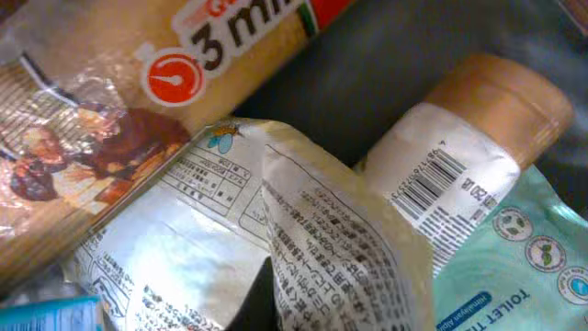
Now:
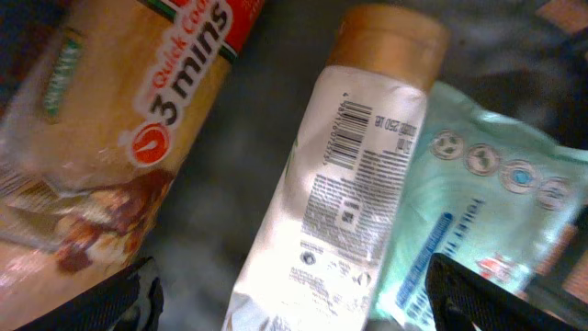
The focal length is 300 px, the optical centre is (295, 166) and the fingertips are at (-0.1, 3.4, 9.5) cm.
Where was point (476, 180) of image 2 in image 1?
[530, 272]
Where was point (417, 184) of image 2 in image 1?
[464, 251]
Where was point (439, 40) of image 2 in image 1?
[561, 122]
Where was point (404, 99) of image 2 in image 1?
[501, 172]
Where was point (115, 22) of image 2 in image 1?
out of view
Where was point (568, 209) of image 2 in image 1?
out of view
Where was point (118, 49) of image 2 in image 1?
out of view
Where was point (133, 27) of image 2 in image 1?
out of view
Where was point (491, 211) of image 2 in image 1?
[534, 309]
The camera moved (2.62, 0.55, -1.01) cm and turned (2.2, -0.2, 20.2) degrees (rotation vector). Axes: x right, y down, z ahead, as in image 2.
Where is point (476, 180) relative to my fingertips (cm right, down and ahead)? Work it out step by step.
Match in image 1: (530, 272)
Lens distortion: small
Without the rotation = (530, 272) rotated by (-2.2, 0.2, -20.2) degrees = (558, 196)
Parallax in x = 558 - 476 = 82 px
Pixels from centre = 558 - 295 = 263 px
Depth = (focal length × move right - pixels from centre × move ahead) / parallax = (300 × 2.62 - 263 × (-1.01)) / 82 = (786 - (-265.63)) / 82 = 1051.63 / 82 = 12.8 cm
Right of the camera = (x - centre x) × depth / focal length = (476 - 295) × 12.8 / 300 = 7.7 cm
Down from the camera = (y - centre y) × depth / focal length = (180 - 166) × 12.8 / 300 = 0.6 cm
Offset = (right, down, depth) - fingertips = (7.7, 0.6, 12.8) - (-0.1, 3.4, 9.5) = (7.8, -2.8, 3.3) cm
Between the fingers? no
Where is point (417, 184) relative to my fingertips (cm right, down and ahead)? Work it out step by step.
Match in image 1: (464, 251)
Lens distortion: small
Without the rotation = (464, 251) rotated by (-2.2, 0.2, -20.2) degrees = (488, 199)
Parallax in x = 488 - 417 = 71 px
Pixels from centre = 488 - 295 = 193 px
Depth = (focal length × move right - pixels from centre × move ahead) / parallax = (300 × 2.62 - 193 × (-1.01)) / 71 = (786 - (-194.93)) / 71 = 980.93 / 71 = 13.8 cm
Right of the camera = (x - centre x) × depth / focal length = (417 - 295) × 13.8 / 300 = 5.6 cm
Down from the camera = (y - centre y) × depth / focal length = (184 - 166) × 13.8 / 300 = 0.8 cm
Offset = (right, down, depth) - fingertips = (5.6, 0.8, 13.8) - (-0.1, 3.4, 9.5) = (5.7, -2.6, 4.3) cm
Between the fingers? no
